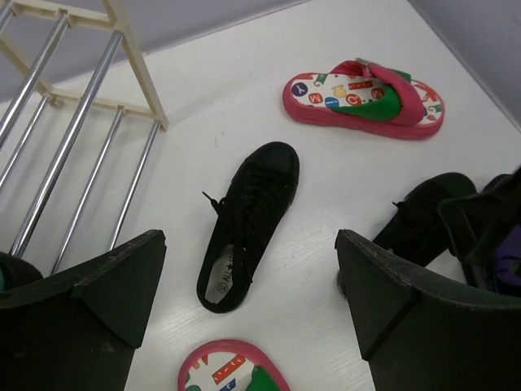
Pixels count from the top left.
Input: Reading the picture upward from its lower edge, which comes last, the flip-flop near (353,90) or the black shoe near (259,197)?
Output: the flip-flop
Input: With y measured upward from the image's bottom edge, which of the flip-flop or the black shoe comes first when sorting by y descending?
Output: the flip-flop
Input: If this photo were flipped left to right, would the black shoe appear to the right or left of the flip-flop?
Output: right
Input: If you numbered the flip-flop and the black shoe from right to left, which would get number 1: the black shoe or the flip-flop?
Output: the flip-flop
